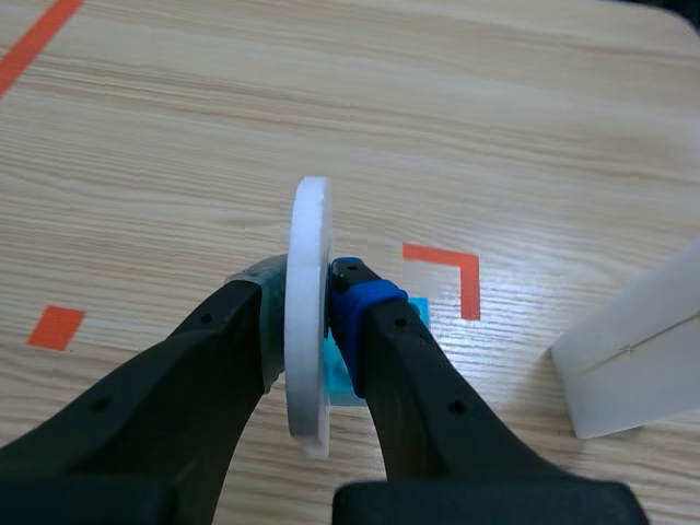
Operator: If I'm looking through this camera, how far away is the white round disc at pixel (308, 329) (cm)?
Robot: 9.3 cm
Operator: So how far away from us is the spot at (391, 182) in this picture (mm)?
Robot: 266 mm
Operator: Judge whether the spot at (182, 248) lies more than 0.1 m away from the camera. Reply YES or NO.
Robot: YES
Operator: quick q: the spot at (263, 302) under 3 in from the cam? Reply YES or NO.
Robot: NO
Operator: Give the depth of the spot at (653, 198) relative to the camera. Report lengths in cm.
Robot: 28.4 cm
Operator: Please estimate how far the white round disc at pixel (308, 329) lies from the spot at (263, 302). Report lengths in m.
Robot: 0.018 m
